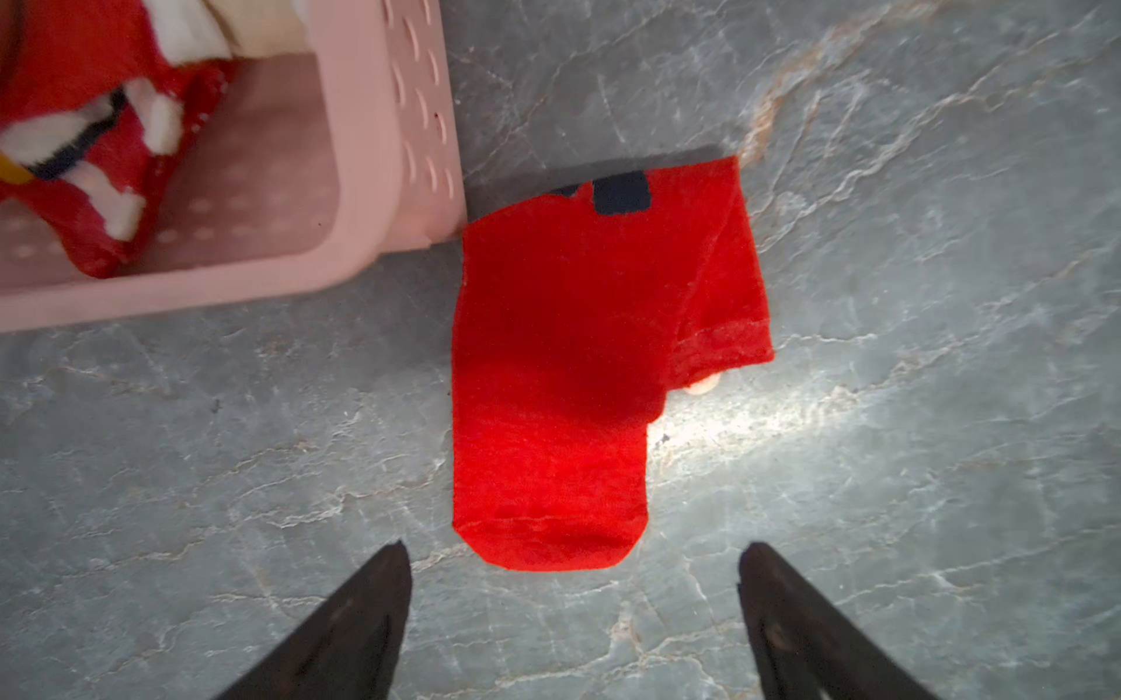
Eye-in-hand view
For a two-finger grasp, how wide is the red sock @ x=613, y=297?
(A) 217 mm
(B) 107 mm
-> B
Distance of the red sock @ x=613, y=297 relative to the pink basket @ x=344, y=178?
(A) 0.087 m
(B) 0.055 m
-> A
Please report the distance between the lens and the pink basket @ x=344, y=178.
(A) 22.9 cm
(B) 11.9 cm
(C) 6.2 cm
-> C
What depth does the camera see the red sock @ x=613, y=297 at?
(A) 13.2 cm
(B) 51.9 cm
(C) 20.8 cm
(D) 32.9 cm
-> A
